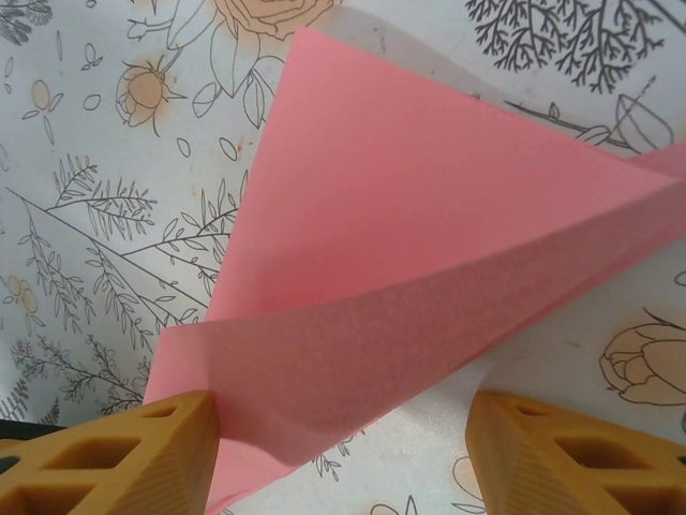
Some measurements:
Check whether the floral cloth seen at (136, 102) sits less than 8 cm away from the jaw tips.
Nope
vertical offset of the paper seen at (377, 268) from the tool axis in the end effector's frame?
Up 2.9 cm
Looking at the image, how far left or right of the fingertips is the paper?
Right 0.7 cm
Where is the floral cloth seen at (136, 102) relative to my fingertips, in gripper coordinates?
Left 6.1 cm, up 5.8 cm and forward 6.0 cm
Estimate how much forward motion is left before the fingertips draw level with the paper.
1.2 cm
